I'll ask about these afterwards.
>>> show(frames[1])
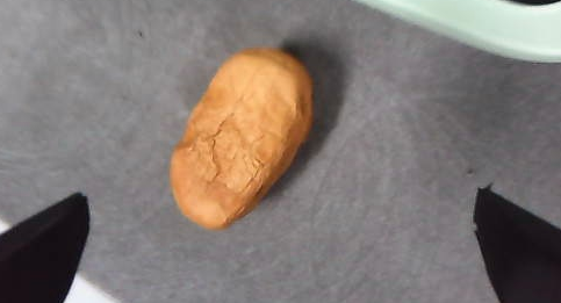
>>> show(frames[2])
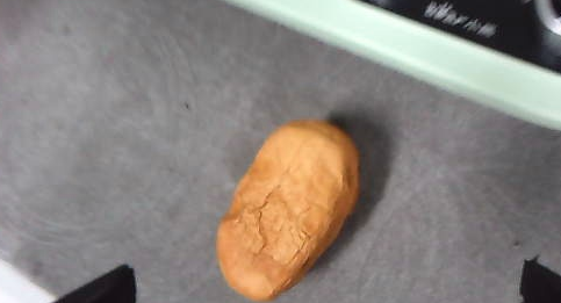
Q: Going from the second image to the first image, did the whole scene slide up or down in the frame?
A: up
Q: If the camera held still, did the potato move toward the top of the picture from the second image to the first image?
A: yes
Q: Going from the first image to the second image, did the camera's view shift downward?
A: no
